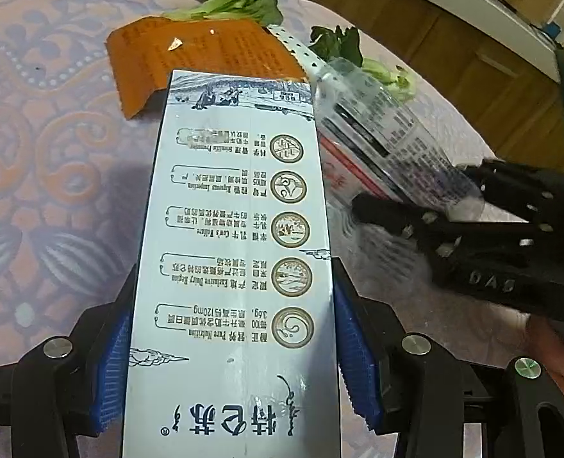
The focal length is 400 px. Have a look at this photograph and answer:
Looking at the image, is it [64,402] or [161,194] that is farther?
[161,194]

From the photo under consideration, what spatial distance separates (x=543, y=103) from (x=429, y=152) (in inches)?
32.16

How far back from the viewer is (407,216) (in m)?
0.180

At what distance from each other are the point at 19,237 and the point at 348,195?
154mm

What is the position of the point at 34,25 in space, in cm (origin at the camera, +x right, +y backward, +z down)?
(-15.6, -18.9, -12.6)

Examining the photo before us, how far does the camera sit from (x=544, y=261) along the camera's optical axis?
0.466 feet

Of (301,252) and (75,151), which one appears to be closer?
(301,252)

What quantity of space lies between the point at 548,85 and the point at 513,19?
28.7 centimetres

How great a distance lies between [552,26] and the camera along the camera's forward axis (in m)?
0.941

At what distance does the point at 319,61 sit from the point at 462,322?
0.610 ft

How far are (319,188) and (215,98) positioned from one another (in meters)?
0.047

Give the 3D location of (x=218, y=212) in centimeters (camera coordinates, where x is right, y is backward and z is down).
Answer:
(-1.8, -10.9, -0.4)

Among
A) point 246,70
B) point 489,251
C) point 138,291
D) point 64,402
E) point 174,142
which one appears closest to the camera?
point 64,402

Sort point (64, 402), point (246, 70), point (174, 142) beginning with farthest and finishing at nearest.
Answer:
point (246, 70)
point (174, 142)
point (64, 402)

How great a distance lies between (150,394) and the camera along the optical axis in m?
0.085

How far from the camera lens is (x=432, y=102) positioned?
367mm

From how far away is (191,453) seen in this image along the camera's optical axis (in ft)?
0.264

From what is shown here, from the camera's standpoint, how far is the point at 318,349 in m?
0.100

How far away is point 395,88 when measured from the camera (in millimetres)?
293

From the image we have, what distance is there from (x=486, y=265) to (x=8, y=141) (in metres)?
0.219

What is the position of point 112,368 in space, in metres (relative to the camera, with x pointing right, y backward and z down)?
(-0.037, -0.079, 0.032)

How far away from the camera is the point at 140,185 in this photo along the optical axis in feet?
0.565
